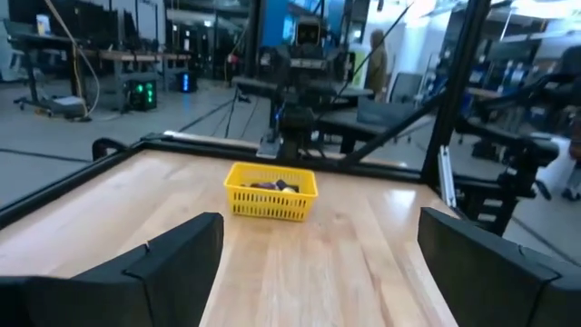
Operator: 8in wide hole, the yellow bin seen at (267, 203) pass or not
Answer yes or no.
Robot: Yes
